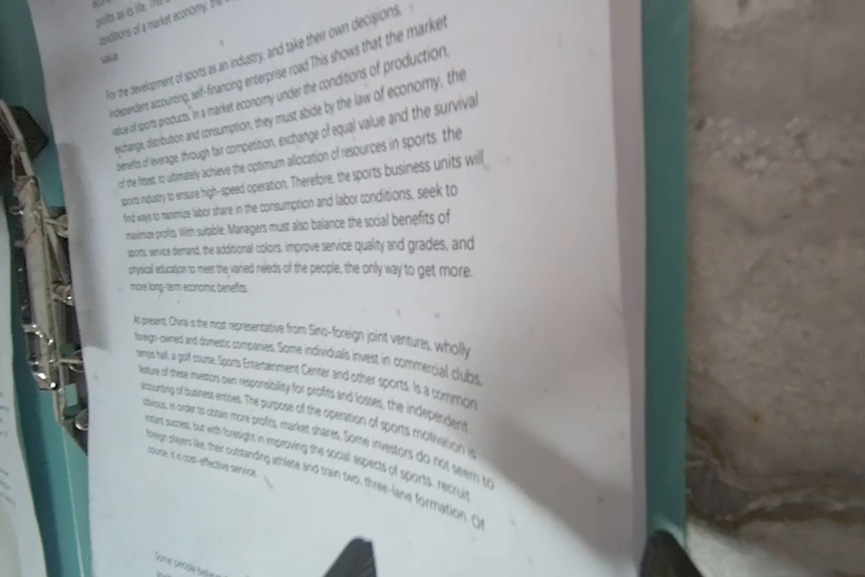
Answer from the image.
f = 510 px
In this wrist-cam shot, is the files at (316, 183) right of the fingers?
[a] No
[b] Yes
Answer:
a
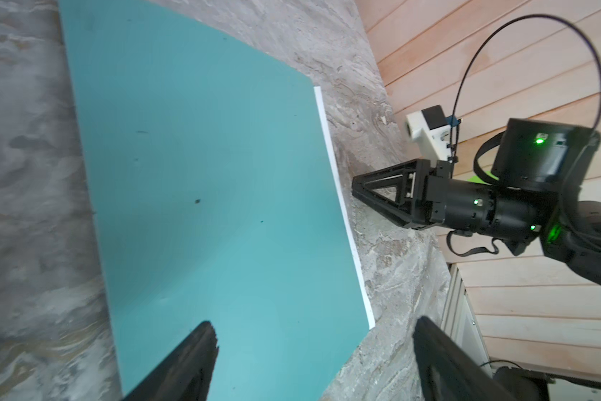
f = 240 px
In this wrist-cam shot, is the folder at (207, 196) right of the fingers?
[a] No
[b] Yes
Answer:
a
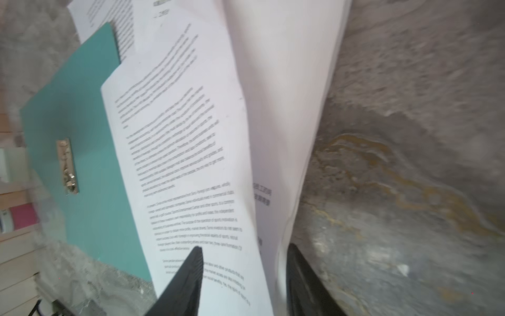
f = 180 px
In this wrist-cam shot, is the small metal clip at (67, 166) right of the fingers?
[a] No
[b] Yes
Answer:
a
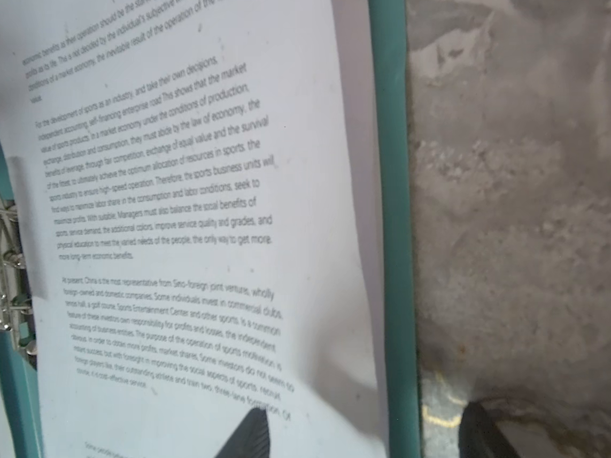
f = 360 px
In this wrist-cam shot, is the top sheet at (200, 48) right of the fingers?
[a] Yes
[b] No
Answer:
b
